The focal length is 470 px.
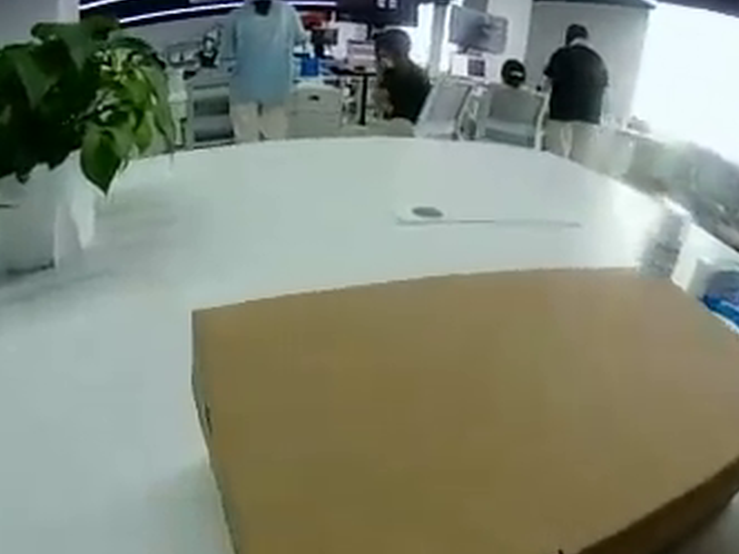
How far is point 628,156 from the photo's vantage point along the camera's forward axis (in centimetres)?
393.2

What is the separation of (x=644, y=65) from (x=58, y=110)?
17.774 ft

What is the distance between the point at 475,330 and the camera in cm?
18.0

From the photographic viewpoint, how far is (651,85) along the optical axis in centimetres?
408.5

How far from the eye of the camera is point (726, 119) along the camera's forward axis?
3.379 m

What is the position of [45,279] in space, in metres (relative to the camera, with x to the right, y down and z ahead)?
(-0.359, -0.024, 0.439)

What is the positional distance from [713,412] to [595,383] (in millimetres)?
58

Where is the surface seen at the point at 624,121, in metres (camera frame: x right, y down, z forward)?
(2.567, -1.807, 4.232)

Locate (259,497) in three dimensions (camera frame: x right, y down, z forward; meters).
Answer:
(-0.029, 0.056, 0.110)

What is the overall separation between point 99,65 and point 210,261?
0.270 metres

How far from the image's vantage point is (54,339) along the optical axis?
0.337 metres

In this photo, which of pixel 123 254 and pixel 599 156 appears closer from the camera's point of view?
pixel 123 254

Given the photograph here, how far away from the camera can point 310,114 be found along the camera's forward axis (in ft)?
9.383

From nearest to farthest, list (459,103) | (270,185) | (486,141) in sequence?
1. (270,185)
2. (459,103)
3. (486,141)

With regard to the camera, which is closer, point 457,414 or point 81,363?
point 457,414

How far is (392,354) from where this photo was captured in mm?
164

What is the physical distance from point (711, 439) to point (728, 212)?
121.30 inches

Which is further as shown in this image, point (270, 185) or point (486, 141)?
point (486, 141)

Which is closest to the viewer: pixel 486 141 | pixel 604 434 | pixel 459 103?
pixel 604 434

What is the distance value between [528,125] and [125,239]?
3100 millimetres

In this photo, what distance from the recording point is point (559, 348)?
0.575 feet

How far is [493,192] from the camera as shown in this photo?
2.469ft

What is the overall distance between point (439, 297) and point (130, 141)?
0.437m
